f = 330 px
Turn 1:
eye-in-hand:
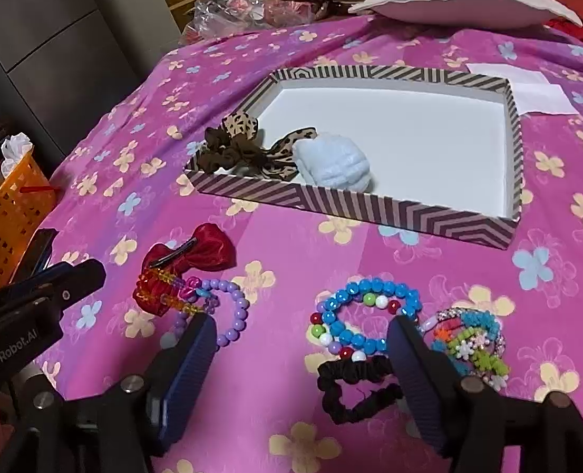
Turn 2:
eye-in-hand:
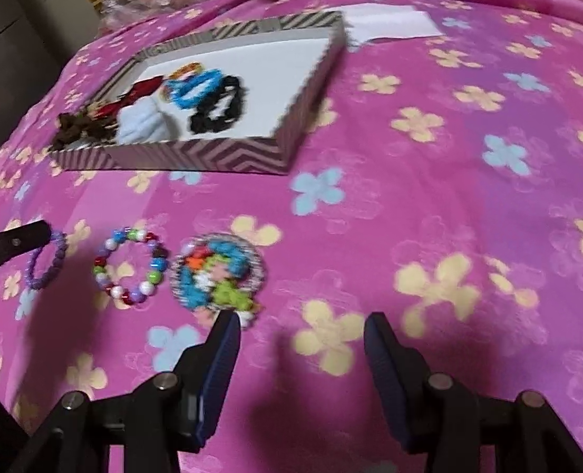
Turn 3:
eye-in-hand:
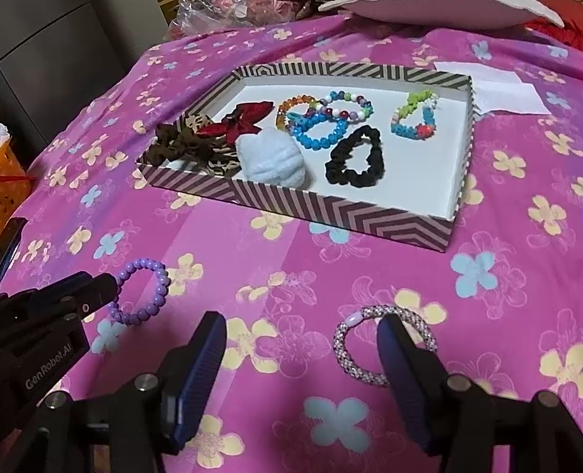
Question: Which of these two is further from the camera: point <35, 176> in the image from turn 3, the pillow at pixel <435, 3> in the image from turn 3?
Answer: point <35, 176> in the image from turn 3

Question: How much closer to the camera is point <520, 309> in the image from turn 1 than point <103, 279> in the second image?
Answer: 0.027 m

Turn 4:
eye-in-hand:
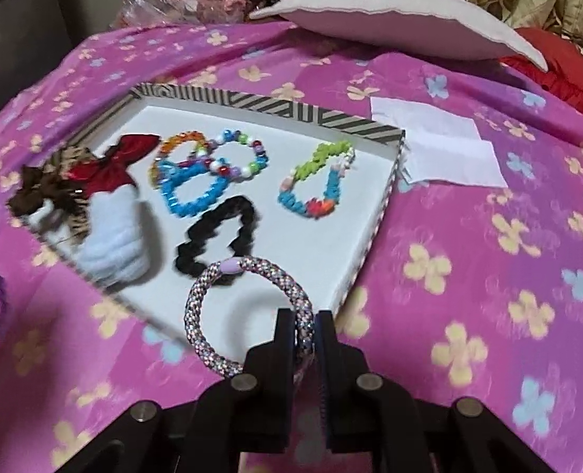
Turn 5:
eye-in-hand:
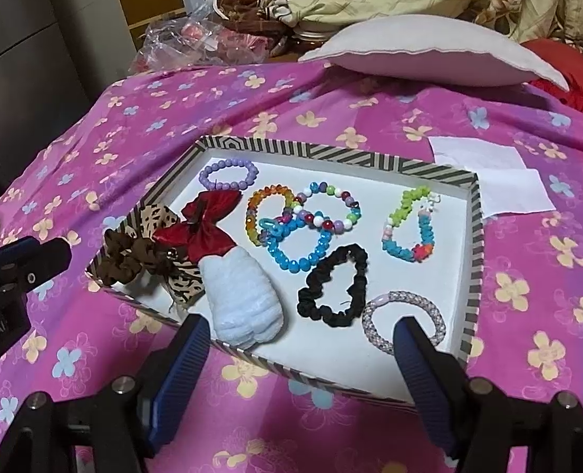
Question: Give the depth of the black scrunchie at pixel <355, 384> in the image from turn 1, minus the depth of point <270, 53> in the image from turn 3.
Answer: -0.309 m

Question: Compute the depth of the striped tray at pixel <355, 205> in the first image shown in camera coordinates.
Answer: 0.255 m

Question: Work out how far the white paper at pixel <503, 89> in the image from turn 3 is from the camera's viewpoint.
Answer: 0.309 m

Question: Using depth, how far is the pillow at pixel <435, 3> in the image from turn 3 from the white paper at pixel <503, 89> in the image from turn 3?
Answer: 0.218 m

